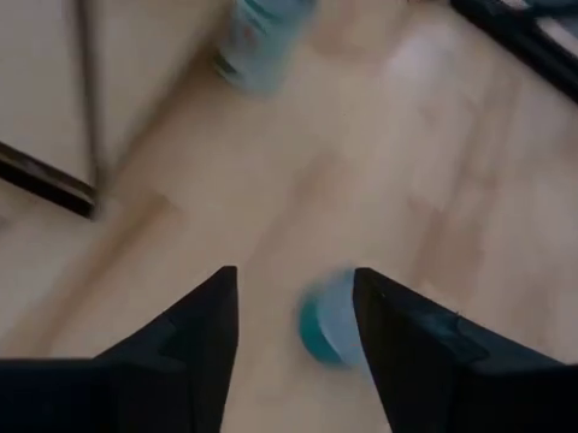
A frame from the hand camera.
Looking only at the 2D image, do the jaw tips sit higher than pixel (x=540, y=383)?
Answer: Yes.
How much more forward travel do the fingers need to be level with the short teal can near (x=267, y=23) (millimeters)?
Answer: 238 mm in the pointing direction.
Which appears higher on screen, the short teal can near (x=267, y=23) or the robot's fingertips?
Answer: The short teal can near (x=267, y=23) is higher in the 2D image.
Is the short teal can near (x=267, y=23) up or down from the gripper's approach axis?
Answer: Go up.
